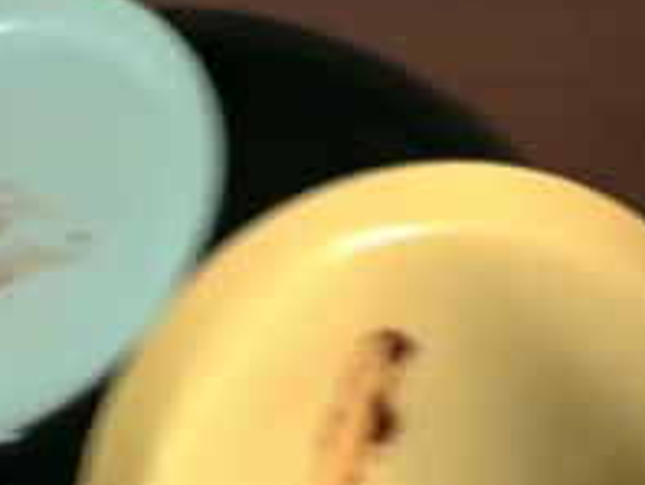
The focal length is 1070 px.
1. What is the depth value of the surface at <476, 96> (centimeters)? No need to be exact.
Roughly 39 cm.
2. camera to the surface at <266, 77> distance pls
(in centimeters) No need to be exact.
It's about 40 cm away.
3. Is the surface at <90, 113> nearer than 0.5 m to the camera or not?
yep
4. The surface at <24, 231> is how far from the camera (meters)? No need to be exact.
I'd estimate 0.37 m.
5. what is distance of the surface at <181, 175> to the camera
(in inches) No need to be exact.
That's 14 in.
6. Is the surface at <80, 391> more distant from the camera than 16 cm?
yep
